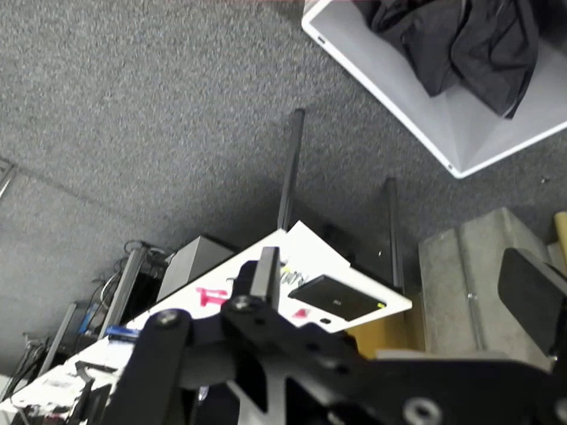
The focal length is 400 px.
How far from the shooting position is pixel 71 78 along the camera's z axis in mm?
1876

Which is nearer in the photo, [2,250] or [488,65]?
[488,65]

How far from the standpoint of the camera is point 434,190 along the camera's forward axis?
2188 millimetres

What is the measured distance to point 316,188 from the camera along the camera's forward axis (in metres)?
2.282

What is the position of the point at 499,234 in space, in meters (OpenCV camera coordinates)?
(1.200, 0.123, 2.173)

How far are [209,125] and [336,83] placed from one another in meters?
0.661

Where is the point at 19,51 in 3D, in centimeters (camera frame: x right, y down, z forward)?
(-111.9, -68.5, 179.5)

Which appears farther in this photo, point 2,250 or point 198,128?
point 2,250

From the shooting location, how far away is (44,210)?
2.764 metres

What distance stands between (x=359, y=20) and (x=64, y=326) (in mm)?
3901

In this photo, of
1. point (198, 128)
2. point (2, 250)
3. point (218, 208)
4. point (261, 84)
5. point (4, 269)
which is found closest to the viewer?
point (261, 84)

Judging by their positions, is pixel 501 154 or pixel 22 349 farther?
pixel 22 349

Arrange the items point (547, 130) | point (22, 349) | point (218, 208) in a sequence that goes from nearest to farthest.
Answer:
point (547, 130) < point (218, 208) < point (22, 349)

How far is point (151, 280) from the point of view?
3.301m

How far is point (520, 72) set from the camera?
1.006m

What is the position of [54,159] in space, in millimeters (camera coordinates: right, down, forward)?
(-1270, -295, 2341)

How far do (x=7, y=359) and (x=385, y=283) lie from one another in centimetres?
620.9

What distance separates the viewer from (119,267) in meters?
3.303

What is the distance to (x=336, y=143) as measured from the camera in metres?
1.991

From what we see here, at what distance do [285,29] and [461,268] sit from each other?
160.7cm

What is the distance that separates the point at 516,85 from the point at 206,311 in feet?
5.043

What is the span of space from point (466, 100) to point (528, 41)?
217 mm

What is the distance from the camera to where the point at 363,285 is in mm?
1611
